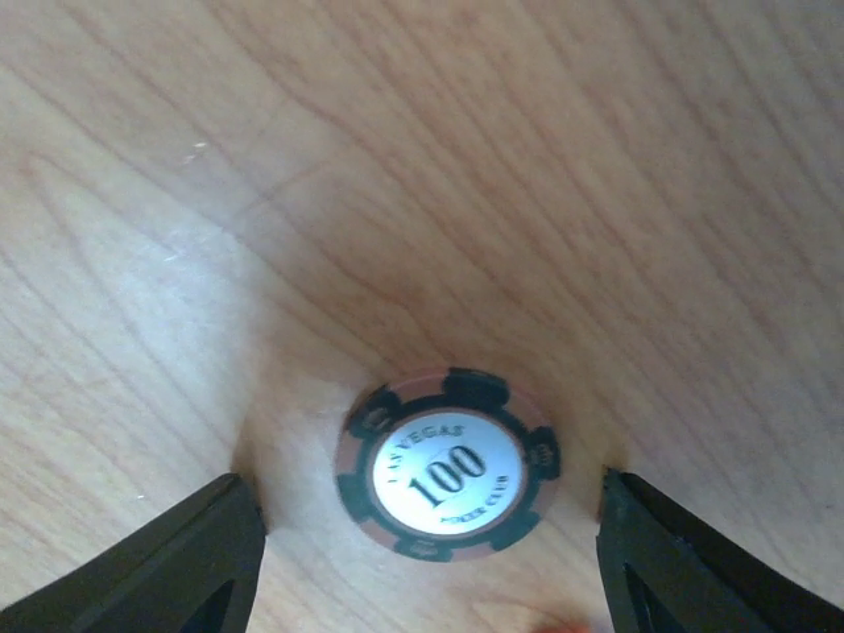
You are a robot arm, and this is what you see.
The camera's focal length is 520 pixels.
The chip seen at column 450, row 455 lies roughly 0.011 metres from the fingertips.
